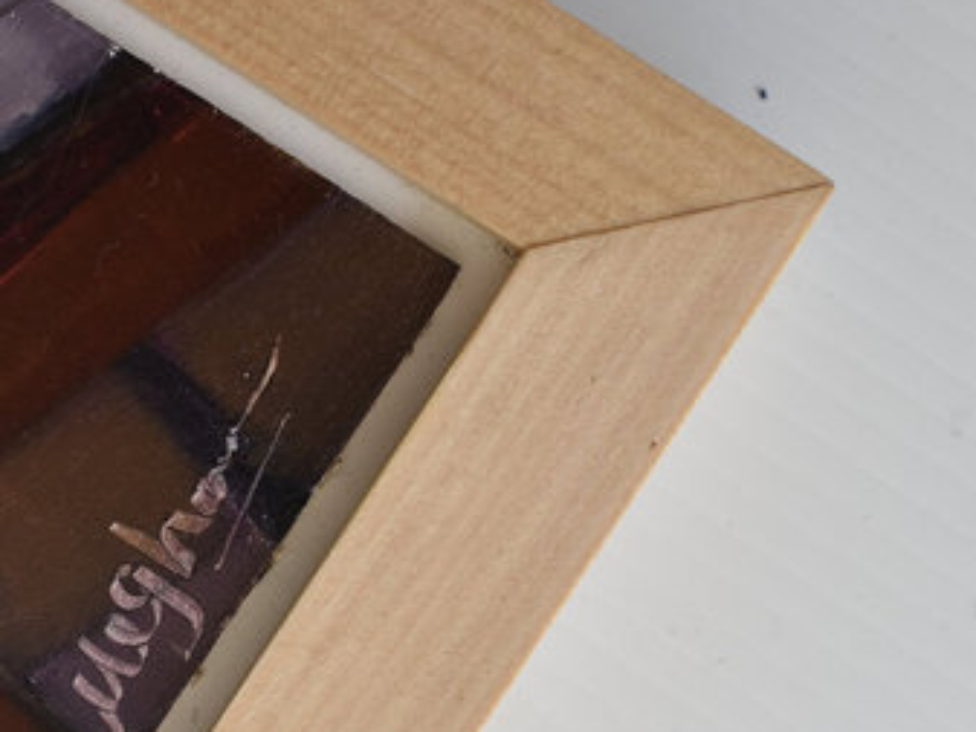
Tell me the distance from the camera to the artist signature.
21 centimeters

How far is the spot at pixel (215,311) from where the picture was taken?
21 centimeters

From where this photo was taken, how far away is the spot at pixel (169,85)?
21 centimeters

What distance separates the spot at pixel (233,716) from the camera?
21 centimeters

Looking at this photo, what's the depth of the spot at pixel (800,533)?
23 centimeters

